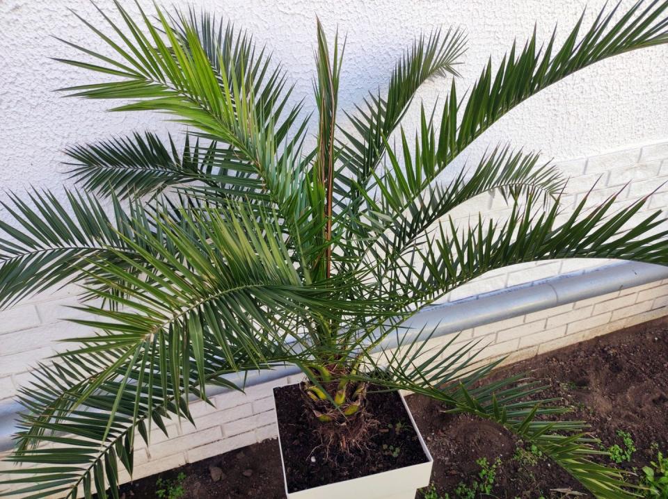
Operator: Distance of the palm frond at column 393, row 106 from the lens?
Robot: 1.58m.
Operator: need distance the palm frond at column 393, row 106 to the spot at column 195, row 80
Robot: 0.58m.
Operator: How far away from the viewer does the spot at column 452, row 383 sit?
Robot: 1.52m.
